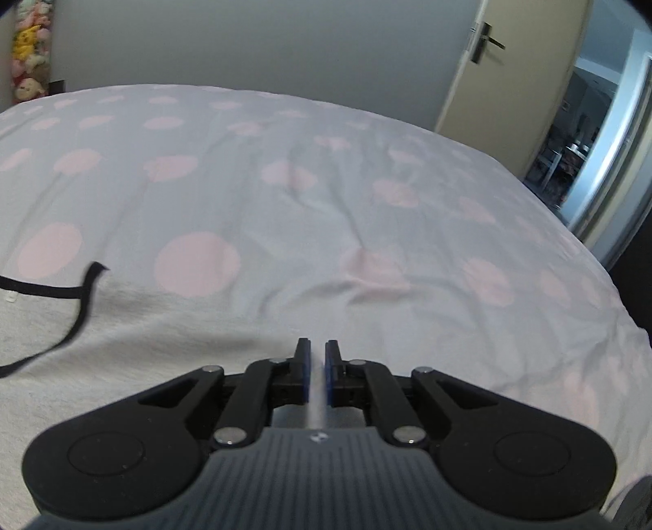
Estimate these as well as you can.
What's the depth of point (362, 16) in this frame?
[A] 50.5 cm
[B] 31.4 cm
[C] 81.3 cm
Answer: C
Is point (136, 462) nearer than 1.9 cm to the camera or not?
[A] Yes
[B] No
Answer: B
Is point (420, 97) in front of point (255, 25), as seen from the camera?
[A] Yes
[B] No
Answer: B
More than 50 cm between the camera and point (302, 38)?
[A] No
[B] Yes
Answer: B
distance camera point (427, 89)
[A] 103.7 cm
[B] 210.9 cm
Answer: A
